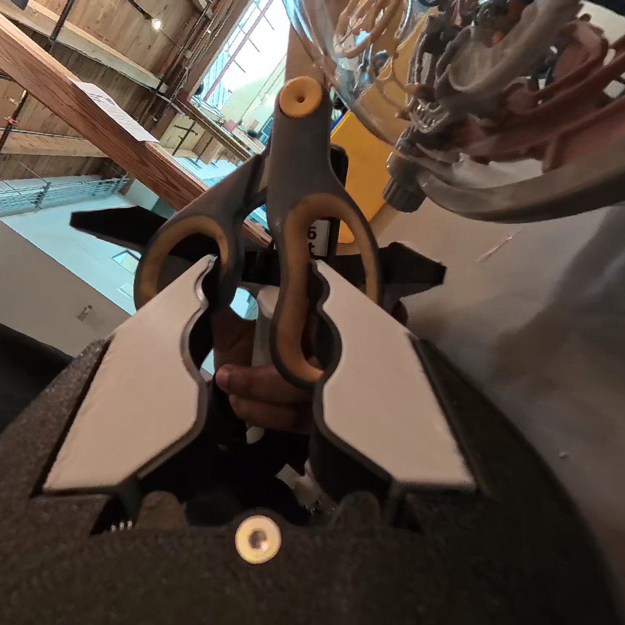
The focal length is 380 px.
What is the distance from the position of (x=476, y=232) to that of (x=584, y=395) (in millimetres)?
144

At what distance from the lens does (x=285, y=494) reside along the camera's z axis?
31.3 cm

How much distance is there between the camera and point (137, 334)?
91mm

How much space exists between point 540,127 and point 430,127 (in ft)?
0.098

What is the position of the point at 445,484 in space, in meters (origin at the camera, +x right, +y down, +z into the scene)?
(0.021, 0.028, 0.067)

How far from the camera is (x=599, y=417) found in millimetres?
123

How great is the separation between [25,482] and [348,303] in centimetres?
8.1

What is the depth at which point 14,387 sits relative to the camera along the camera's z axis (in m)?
0.290

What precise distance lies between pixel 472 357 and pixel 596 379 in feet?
0.175

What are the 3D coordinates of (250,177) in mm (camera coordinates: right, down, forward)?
(-24, -51, 140)

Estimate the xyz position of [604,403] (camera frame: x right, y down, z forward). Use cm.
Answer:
(8.4, 2.6, 12.5)

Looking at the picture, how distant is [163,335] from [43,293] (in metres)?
4.704

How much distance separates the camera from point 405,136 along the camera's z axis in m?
0.120

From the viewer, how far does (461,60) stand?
0.091 metres

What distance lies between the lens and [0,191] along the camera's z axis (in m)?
3.777

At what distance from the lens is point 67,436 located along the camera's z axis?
0.066 meters

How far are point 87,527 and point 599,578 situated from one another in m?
0.072

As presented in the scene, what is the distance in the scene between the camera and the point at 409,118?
112 millimetres
